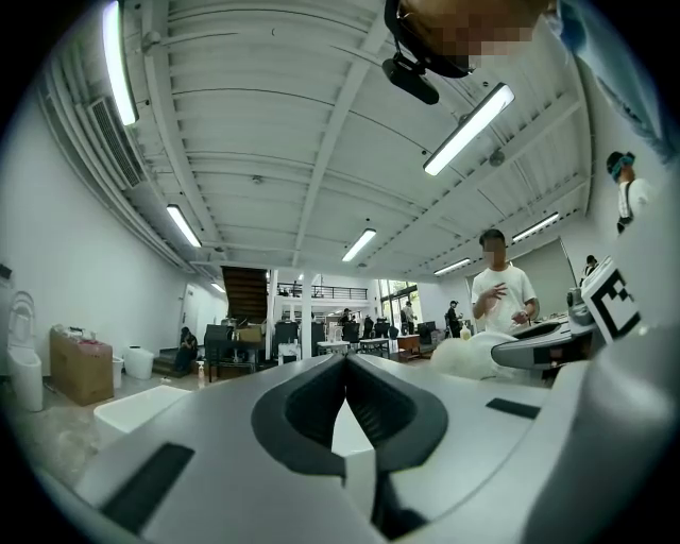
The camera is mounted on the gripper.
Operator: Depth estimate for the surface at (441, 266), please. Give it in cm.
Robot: In camera coordinates, the surface at (441, 266) has a depth of 475.6 cm.
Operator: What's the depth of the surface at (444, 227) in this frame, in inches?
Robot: The estimated depth of the surface at (444, 227) from the camera is 114.0 in.
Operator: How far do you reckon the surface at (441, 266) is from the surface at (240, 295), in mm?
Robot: The distance from the surface at (441, 266) to the surface at (240, 295) is 6393 mm.
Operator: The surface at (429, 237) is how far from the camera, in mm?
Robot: The surface at (429, 237) is at a depth of 3249 mm.
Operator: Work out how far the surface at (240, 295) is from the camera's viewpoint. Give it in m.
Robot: Along the camera's viewing axis, the surface at (240, 295) is 4.412 m out.
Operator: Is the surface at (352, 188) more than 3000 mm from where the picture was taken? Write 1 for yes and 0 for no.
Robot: 0
